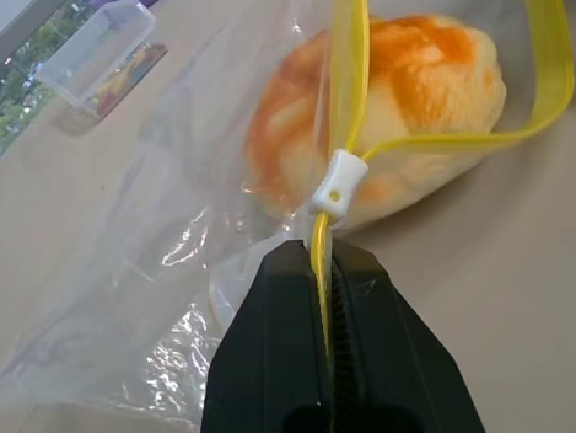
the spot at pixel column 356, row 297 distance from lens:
2.8 in
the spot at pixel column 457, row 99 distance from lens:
5.2 in
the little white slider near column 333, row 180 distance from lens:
3.5 in
